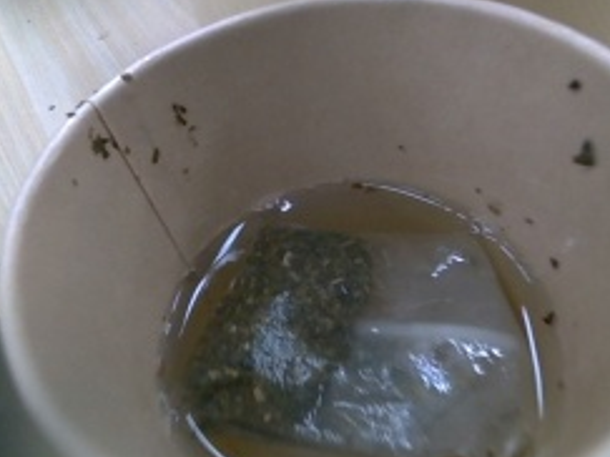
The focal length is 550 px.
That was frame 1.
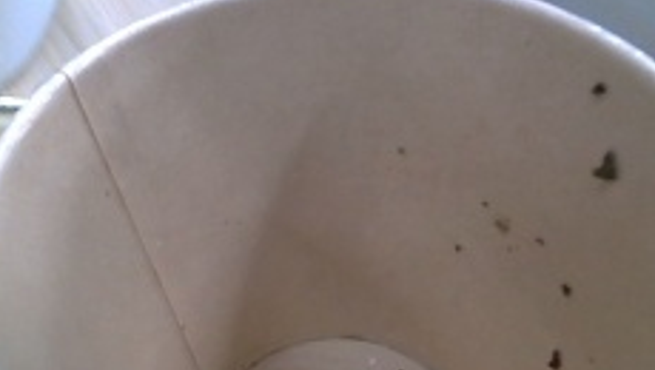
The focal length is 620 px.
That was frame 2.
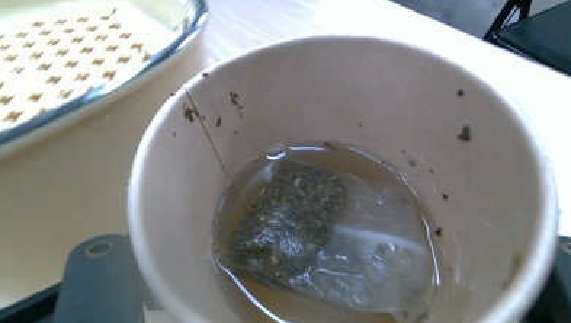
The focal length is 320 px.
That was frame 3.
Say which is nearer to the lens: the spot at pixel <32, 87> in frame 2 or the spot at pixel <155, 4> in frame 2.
The closer one is the spot at pixel <32, 87> in frame 2.
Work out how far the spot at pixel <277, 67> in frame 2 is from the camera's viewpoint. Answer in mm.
Maybe 115 mm.
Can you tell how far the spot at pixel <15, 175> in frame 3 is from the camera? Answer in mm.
Around 85 mm.
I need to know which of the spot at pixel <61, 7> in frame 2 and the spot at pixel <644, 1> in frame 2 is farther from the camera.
The spot at pixel <644, 1> in frame 2, it's more distant.
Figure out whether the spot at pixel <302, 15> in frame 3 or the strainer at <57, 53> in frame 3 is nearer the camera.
I'd say the strainer at <57, 53> in frame 3.
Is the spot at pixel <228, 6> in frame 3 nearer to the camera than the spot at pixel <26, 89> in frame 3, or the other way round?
the spot at pixel <26, 89> in frame 3
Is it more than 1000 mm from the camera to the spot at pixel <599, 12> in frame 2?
Yes
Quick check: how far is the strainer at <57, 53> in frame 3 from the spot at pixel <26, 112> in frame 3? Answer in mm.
Looks like 42 mm.
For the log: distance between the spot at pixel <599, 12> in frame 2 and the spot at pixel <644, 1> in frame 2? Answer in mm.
Somewhere around 98 mm.
